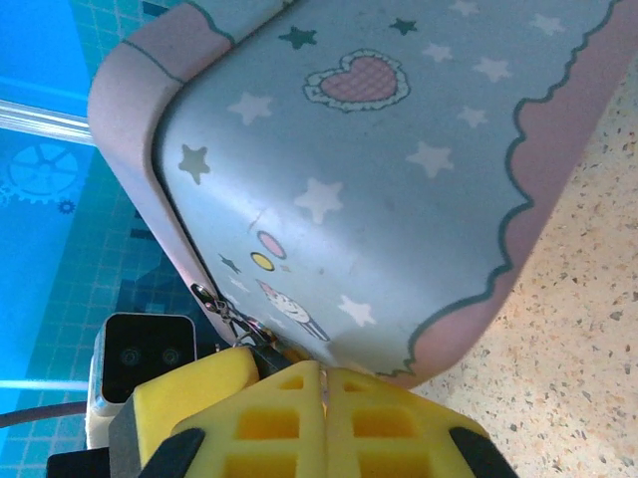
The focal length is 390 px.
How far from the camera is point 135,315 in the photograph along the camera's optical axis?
7.27 inches

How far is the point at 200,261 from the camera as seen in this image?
0.10 meters

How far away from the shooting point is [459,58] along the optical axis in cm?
7.2

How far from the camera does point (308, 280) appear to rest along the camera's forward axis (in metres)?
0.07

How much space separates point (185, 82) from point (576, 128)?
6.7 centimetres

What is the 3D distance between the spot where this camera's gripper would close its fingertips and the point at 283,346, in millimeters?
26

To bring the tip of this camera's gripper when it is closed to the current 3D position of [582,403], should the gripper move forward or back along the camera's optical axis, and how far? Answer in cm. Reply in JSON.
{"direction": "forward", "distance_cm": 5.4}

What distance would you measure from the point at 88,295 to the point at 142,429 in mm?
726

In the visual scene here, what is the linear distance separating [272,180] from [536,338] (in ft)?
0.52

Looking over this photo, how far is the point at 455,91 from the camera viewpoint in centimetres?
6.8

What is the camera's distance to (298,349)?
11.0 cm

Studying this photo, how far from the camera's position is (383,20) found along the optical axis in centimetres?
7.7

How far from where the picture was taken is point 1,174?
745 mm

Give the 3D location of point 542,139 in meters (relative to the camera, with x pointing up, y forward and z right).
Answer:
(0.017, 0.063, 0.036)

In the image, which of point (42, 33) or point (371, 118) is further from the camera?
point (42, 33)

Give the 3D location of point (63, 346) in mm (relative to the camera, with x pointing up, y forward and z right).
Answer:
(-180, 673, -448)

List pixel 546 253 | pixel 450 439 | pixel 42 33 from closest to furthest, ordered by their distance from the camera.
pixel 450 439, pixel 546 253, pixel 42 33

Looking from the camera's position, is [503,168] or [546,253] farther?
[546,253]

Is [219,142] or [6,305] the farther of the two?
[6,305]

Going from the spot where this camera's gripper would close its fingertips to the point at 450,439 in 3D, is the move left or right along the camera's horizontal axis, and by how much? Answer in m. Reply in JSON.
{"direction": "right", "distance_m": 0.019}

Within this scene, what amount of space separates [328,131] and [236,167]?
1.7 cm

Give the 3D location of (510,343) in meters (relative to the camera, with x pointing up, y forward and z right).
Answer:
(-0.048, 0.186, 0.091)

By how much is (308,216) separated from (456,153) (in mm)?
26

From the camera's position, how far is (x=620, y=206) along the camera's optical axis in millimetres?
145

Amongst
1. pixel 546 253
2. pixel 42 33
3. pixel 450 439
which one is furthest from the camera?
pixel 42 33

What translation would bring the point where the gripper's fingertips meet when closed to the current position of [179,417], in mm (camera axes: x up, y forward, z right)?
(-11, 7, -38)
